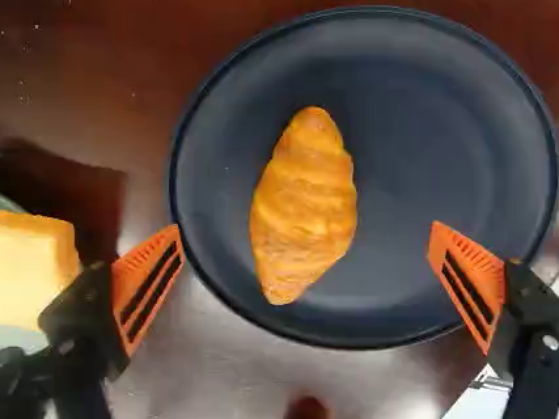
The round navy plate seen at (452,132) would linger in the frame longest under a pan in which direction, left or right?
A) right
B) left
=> A
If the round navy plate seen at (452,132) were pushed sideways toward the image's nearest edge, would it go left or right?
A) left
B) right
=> B
